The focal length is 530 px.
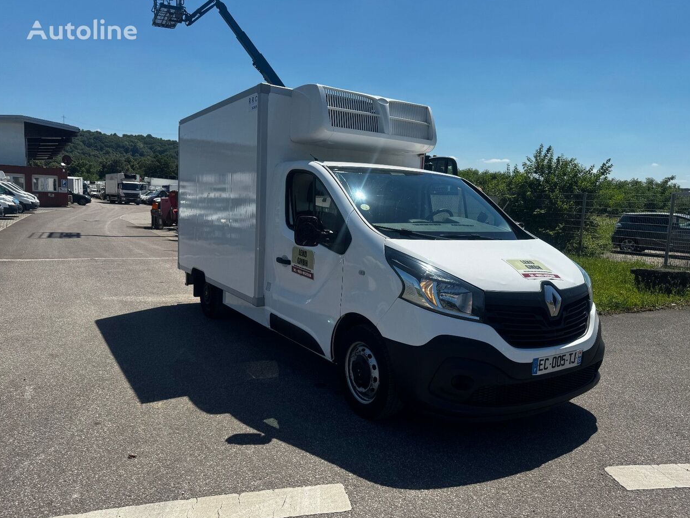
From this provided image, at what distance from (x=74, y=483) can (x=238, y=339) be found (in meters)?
3.30

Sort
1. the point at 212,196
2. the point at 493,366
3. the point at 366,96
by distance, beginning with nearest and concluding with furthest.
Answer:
1. the point at 493,366
2. the point at 366,96
3. the point at 212,196

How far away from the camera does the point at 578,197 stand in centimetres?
1512

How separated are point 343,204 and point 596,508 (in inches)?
106

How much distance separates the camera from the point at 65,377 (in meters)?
4.89

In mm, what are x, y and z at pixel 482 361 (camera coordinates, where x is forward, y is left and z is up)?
(3433, -885, -658)

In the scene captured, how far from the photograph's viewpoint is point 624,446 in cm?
379

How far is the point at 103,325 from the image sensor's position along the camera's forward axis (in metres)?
6.81

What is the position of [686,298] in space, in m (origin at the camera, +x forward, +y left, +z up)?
(9.16, -5.88, -0.67)

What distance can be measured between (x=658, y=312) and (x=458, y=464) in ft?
21.3

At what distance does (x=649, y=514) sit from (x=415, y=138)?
4127mm

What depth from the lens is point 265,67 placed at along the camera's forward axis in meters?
20.0

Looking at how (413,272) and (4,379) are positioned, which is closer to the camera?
(413,272)

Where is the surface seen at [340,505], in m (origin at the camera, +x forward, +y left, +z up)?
(2.96, 0.03, -1.37)

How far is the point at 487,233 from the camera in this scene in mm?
4633

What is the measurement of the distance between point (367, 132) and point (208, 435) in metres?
3.25

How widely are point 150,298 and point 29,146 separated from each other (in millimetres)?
60931

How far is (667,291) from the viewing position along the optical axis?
375 inches

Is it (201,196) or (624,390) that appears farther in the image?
(201,196)

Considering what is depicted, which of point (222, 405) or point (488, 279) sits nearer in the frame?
point (488, 279)

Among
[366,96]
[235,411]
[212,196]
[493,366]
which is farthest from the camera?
[212,196]

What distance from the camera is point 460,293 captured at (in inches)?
139

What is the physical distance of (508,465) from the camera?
3.49 meters
